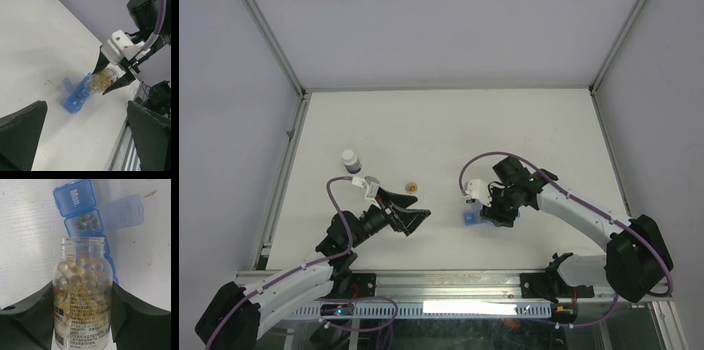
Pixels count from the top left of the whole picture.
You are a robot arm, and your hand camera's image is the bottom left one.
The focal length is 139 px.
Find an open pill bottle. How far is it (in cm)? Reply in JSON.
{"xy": [82, 286], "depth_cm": 9.9}
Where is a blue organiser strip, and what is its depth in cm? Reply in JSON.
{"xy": [75, 194], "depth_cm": 13.5}
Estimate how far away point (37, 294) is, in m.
0.099
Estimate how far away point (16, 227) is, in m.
0.168
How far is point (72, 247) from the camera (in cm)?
10.3
